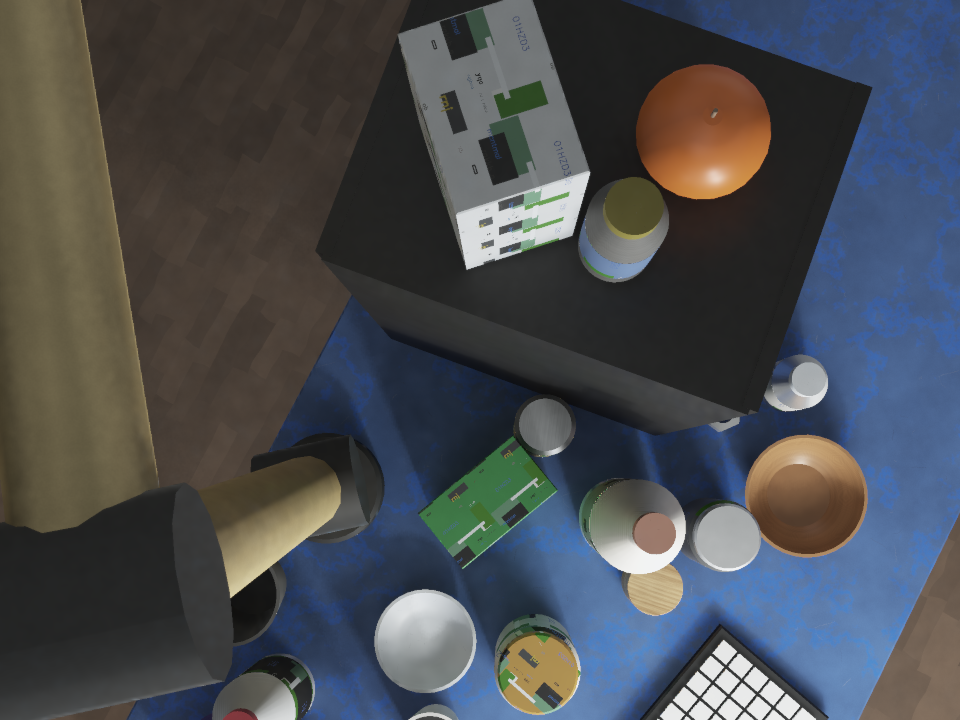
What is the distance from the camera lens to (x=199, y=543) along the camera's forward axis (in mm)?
507

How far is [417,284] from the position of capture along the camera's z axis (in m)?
0.77

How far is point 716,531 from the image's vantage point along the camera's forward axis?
3.596 feet

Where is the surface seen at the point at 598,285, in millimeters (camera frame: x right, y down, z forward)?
(71, -45, 766)

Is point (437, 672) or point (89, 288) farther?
point (437, 672)

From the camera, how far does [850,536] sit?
1181mm

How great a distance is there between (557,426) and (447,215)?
366 millimetres

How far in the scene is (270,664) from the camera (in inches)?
45.22

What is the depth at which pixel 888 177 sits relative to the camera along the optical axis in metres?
1.25

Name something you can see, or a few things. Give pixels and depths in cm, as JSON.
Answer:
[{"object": "jar", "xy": [720, 534], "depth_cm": 109.6}, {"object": "cylinder", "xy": [654, 590], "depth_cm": 115.3}]

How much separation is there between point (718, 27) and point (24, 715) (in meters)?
0.99

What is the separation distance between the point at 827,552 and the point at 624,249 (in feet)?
1.99

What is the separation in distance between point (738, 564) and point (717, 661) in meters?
0.15

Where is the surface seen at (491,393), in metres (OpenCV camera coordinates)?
(0.011, 0.032, 1.235)

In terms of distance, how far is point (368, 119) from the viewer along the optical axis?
0.78 meters

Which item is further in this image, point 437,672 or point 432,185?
point 437,672

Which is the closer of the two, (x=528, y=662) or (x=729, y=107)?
(x=729, y=107)

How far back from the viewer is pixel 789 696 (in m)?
1.19
